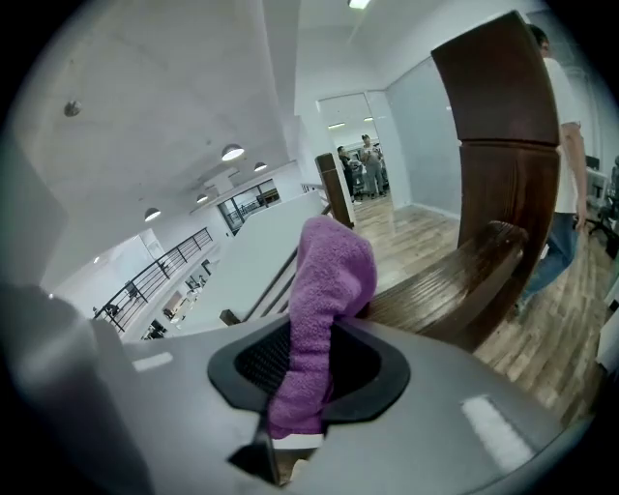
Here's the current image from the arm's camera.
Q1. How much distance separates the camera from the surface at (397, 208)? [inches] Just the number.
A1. 105.8

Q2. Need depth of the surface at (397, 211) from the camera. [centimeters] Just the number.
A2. 264.6

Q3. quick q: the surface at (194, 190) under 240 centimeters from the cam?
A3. No.

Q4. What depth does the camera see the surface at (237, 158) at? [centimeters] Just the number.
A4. 514.5

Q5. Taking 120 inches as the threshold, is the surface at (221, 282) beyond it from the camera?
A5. No.

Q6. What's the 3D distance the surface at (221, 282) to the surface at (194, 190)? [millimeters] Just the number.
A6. 6838

